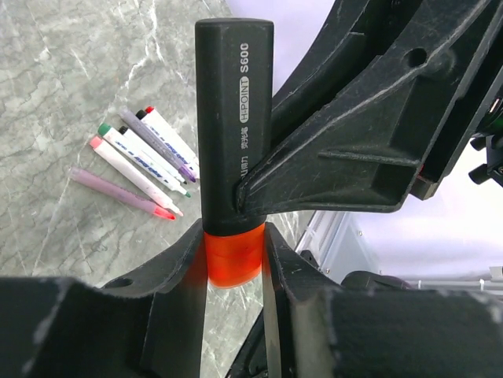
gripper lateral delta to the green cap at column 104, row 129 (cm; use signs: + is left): 13.0
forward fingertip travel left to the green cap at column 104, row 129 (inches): 5.4
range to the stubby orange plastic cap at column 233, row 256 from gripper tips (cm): 2.7
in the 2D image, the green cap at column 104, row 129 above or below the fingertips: above
